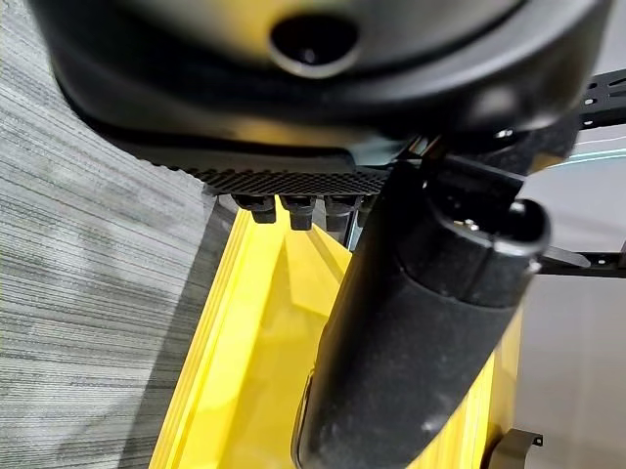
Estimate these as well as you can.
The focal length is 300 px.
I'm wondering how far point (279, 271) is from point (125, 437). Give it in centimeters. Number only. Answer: 39.7
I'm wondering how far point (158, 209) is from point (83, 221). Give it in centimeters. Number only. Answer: 11.3
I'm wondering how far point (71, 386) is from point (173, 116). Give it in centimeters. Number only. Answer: 61.2
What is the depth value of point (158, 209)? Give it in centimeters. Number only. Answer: 55.2
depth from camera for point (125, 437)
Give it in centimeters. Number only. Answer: 52.3
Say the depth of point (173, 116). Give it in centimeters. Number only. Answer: 5.1
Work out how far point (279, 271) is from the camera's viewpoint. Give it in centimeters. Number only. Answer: 55.7
